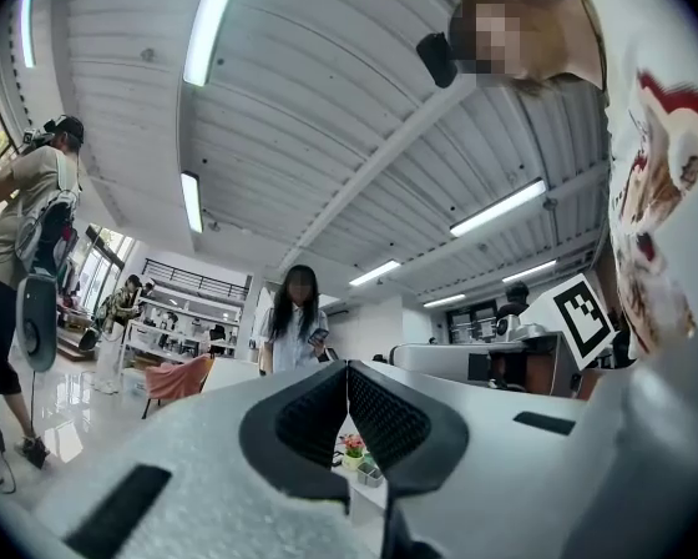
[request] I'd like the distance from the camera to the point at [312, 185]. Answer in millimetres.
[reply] It's 2136 millimetres away.
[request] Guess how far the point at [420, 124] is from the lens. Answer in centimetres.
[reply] Around 124.8 centimetres.
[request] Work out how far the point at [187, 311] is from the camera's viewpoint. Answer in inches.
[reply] I'd estimate 115.7 inches.
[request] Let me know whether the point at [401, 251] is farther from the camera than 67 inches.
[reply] Yes
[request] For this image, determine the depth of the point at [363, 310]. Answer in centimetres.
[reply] The camera is 620.6 centimetres from the point at [363, 310].
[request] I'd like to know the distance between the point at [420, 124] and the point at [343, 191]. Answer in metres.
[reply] Roughly 1.131 metres in a straight line.
